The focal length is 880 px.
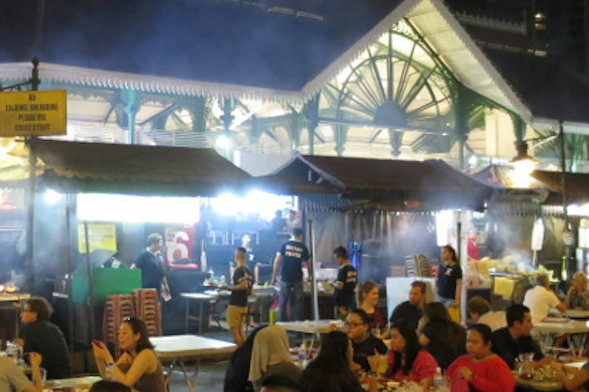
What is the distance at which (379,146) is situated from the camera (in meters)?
23.6

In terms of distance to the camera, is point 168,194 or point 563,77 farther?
point 563,77

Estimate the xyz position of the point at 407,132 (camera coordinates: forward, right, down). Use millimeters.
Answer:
(23248, 3031, -1688)

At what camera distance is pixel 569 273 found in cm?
1772

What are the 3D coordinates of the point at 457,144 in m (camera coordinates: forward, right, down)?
(22.43, 4.21, -1.32)

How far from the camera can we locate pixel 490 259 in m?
20.6

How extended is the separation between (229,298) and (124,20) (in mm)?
7239

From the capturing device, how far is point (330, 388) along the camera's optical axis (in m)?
6.67

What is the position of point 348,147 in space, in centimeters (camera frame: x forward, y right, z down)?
(2306, 141, -127)

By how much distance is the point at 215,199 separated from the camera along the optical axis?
17.5 meters

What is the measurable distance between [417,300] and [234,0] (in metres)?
13.7

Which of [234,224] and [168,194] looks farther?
[234,224]

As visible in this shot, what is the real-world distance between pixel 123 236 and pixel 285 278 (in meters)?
3.40

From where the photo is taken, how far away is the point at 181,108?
745 inches

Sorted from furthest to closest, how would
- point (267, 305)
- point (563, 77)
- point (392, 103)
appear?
point (563, 77), point (392, 103), point (267, 305)

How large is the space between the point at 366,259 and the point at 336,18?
744cm

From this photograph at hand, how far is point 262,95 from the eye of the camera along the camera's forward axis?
1808 centimetres

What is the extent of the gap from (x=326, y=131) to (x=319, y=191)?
8.05 metres

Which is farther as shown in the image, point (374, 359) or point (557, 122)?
point (557, 122)

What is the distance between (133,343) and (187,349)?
1828mm

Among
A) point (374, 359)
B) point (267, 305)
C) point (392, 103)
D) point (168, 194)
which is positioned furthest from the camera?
point (392, 103)

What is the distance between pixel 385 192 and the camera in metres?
14.5

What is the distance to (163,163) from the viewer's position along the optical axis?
13.9 meters
